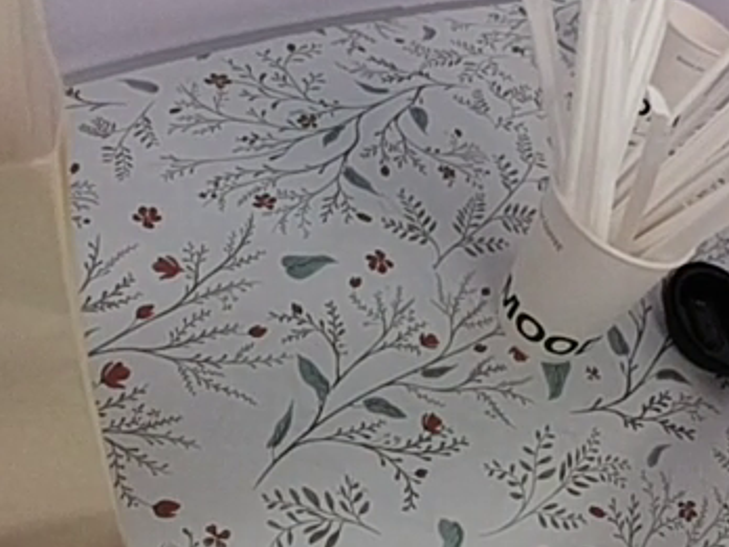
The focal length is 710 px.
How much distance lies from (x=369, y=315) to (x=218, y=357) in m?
0.091

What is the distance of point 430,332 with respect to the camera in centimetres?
40.9

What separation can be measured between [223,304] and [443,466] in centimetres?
14.6

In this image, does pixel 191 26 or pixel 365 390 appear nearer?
pixel 365 390

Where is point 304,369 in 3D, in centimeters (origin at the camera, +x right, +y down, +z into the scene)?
(-3.2, 5.0, 37.3)

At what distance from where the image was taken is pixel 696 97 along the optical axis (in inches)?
13.29

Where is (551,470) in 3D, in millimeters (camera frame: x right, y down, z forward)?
(100, 107, 367)

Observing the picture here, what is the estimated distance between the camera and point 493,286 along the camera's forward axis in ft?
1.455

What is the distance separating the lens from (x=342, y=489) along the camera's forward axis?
335mm

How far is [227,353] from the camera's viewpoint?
1.205ft

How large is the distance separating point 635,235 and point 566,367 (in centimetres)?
9.4

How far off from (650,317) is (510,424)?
0.494 ft

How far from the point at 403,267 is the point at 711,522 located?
0.793ft

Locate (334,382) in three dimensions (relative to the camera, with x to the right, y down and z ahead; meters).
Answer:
(-0.016, 0.057, 0.372)

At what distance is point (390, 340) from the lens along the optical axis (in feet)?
1.306

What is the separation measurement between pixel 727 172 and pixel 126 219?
337mm

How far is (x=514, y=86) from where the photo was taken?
1.980 feet

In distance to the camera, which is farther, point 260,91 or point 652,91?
point 260,91

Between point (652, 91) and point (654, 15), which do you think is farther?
point (652, 91)

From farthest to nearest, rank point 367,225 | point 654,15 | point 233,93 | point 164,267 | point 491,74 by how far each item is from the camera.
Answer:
point 491,74
point 233,93
point 367,225
point 164,267
point 654,15

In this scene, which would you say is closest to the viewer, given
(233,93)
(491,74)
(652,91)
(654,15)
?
(654,15)

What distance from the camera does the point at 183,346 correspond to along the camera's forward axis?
14.31 inches

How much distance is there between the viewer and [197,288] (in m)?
0.389
